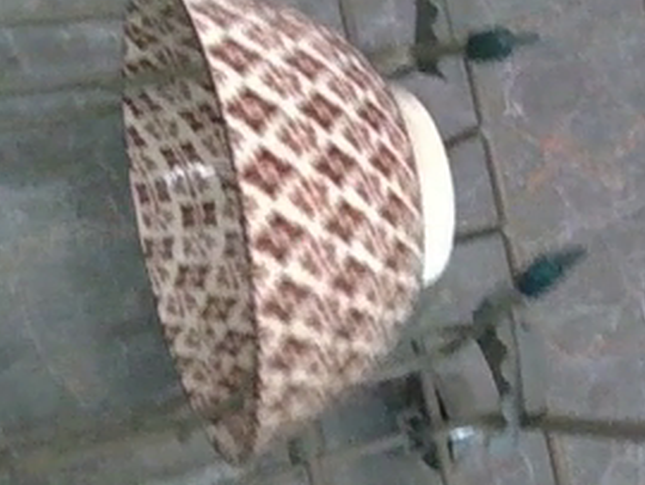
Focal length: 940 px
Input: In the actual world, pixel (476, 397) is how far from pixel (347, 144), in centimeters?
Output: About 17.6 centimeters
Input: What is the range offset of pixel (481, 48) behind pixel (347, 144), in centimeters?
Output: About 4.8 centimeters
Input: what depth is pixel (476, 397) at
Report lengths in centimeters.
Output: About 34.4 centimeters
